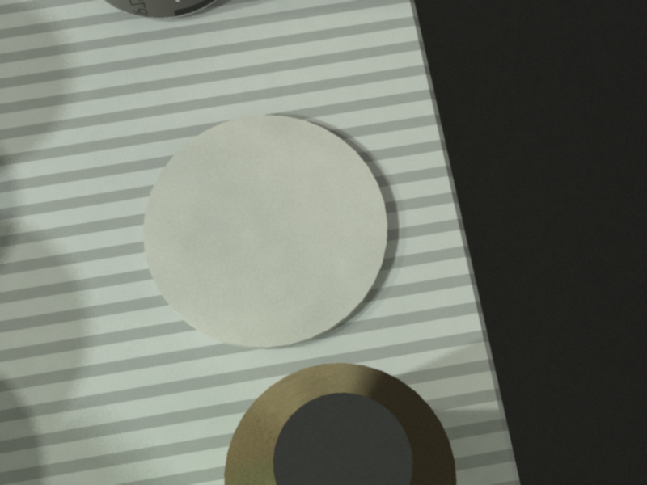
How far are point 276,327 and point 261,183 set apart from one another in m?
0.053

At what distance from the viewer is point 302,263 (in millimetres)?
368

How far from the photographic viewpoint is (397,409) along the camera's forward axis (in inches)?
10.04

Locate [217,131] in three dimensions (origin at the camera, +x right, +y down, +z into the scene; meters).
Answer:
(-0.038, -0.040, 0.383)

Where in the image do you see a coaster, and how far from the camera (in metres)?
[265, 232], 0.371 metres

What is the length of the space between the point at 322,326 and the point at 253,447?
0.359 ft

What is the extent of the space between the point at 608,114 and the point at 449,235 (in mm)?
925

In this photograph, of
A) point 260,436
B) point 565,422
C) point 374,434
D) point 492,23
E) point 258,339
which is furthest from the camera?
point 492,23

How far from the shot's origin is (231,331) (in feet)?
1.183

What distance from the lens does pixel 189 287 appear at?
14.37 inches

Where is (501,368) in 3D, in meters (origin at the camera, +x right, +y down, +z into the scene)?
(0.194, 0.137, 1.150)

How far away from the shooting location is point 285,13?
0.401 meters

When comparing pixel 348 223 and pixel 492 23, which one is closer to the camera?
pixel 348 223

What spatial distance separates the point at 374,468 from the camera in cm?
22.6

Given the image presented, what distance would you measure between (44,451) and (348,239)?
0.126 metres

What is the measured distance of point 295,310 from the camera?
36.3 centimetres

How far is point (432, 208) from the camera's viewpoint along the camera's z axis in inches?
14.88
